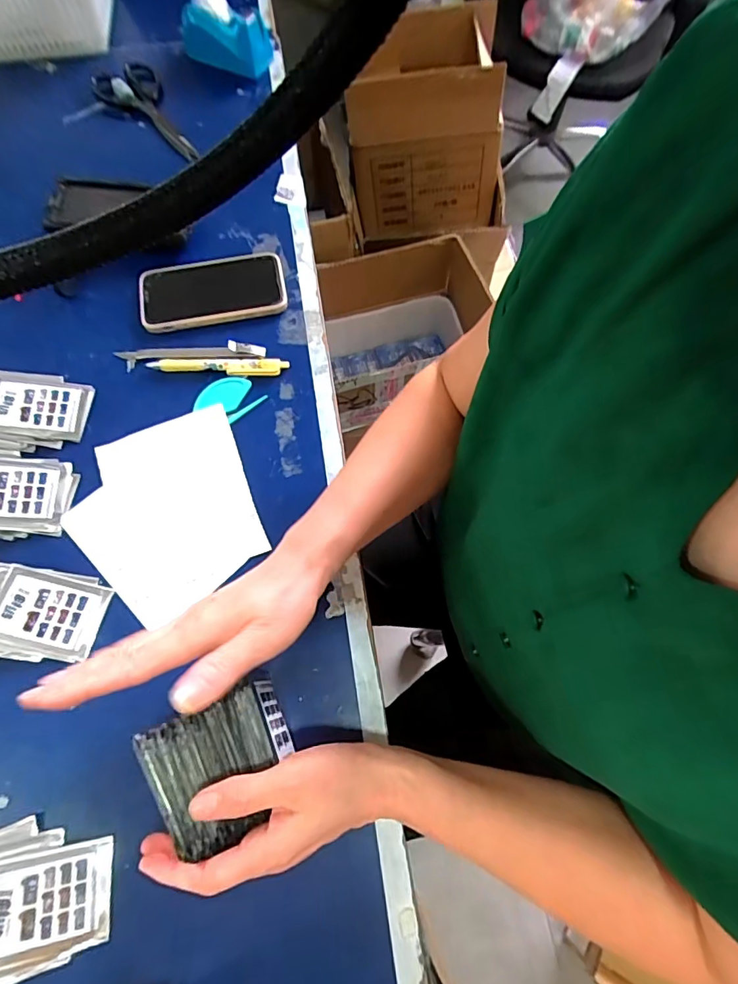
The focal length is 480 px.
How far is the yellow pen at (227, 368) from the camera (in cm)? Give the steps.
Opposite edges: (147, 367), (290, 367)
Real size across the line of sight ≈ 14.3 cm
Apparent size = 290 - 147 = 143 px
Depth = focal length * real size / apparent size = 480 * 14.3 / 143 = 48.0 cm
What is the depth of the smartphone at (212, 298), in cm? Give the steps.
Opposite edges: (139, 304), (284, 281)
Real size across the line of sight ≈ 15.7 cm
Apparent size = sqrt((284 - 139)^2 + (304 - 281)^2) = 147 px
Depth = focal length * real size / apparent size = 480 * 15.7 / 147 = 51.3 cm
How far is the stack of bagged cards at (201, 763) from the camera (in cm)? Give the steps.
Opposite edges: (153, 800), (292, 740)
Real size across the line of sight ≈ 10.4 cm
Apparent size = sqrt((292 - 153)^2 + (800 - 740)^2) = 151 px
Depth = focal length * real size / apparent size = 480 * 10.4 / 151 = 33.1 cm
